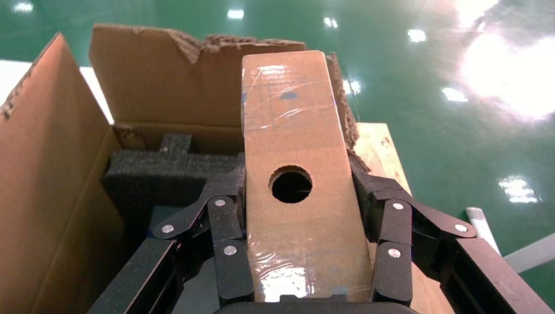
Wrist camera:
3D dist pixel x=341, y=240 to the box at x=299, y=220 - 1.9 cm.
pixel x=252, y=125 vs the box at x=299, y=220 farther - Pixel x=252, y=125.
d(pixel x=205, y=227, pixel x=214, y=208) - 0.8 cm.
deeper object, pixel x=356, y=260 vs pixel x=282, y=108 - Pixel x=282, y=108.
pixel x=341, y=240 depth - 12.4 cm.
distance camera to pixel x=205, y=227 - 11.0 cm.
